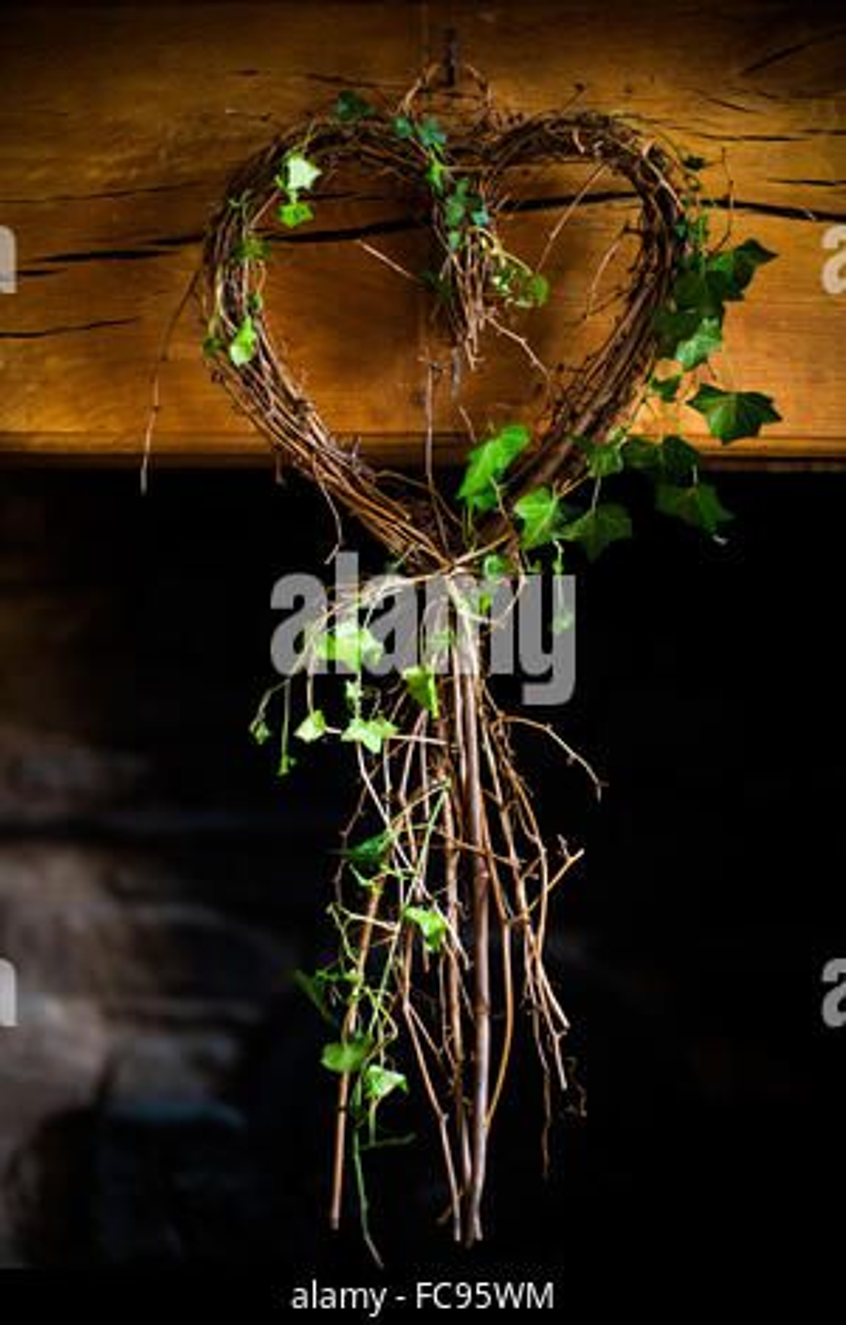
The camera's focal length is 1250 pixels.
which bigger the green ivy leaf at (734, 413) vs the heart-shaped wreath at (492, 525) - The heart-shaped wreath
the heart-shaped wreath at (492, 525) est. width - 0.264 m
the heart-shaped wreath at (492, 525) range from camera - 0.670 m
